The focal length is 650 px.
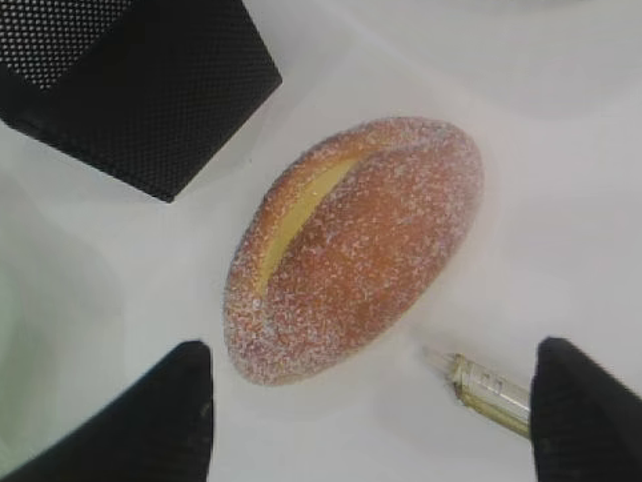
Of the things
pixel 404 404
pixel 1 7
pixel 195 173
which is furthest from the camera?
pixel 195 173

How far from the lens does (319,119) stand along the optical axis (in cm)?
27.2

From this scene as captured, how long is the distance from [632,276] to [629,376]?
3.7cm

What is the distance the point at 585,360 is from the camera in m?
0.107

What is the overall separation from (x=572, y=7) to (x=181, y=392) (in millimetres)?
236

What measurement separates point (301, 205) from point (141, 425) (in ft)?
0.400

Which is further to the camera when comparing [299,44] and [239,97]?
[299,44]

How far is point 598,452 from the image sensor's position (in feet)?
0.292

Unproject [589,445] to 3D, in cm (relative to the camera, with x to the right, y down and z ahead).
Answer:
(3.8, 2.9, 9.2)

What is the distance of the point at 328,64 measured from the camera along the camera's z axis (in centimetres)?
27.4

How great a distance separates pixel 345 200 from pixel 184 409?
0.108 metres

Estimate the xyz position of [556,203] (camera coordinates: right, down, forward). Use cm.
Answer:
(9.3, -1.5, 25.4)

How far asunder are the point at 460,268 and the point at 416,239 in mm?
62

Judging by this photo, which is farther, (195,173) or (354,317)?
(195,173)

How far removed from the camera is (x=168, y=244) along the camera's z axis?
27.2 centimetres

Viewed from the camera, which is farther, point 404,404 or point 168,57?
point 404,404

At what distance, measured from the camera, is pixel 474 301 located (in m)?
0.253

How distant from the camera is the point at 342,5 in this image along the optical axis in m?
0.277

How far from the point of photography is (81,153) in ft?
0.661

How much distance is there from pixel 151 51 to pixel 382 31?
0.386 feet

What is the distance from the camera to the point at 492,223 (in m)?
0.256

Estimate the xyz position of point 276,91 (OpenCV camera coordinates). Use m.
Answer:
(-0.019, -0.063, 0.276)

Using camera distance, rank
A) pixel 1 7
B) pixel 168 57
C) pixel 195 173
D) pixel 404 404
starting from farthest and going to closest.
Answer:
1. pixel 195 173
2. pixel 404 404
3. pixel 168 57
4. pixel 1 7
